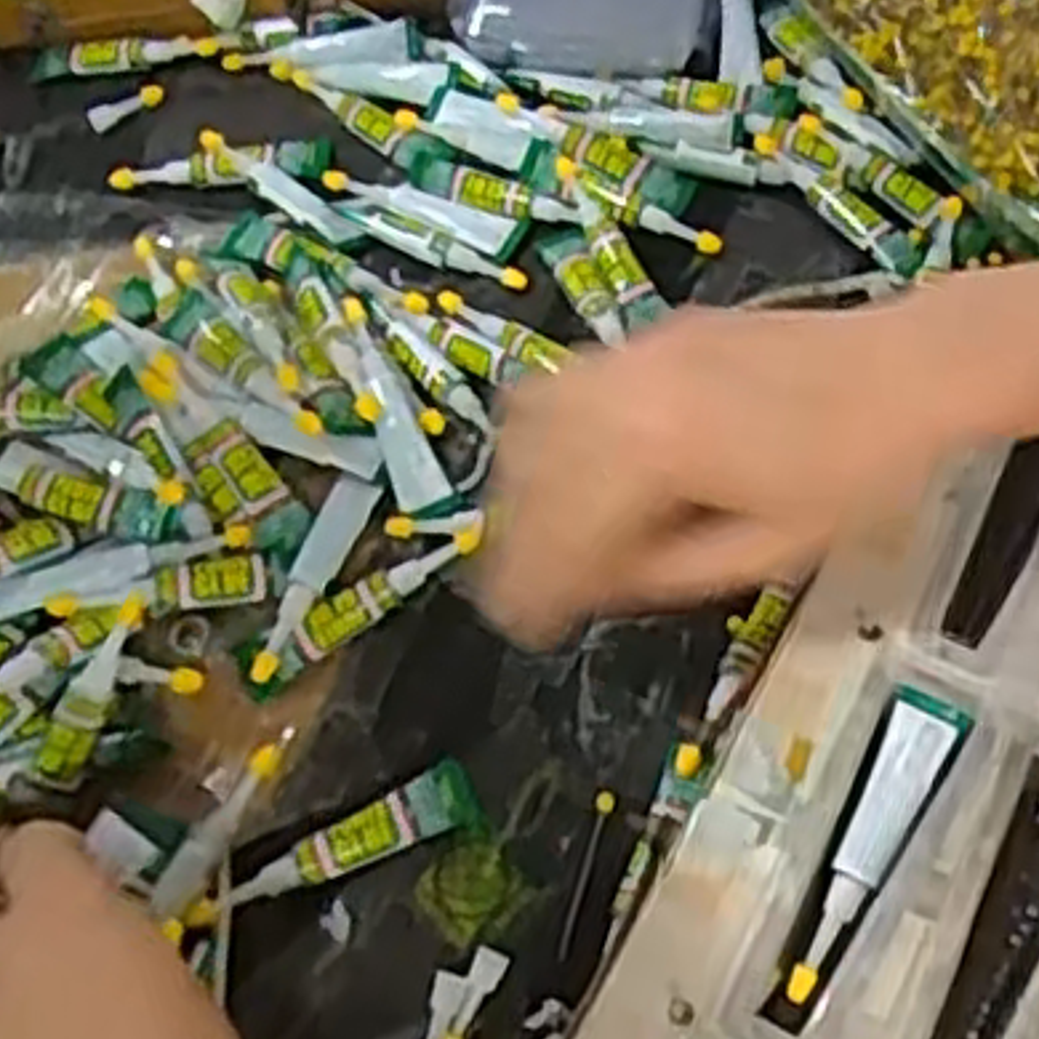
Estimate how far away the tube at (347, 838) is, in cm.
43.4
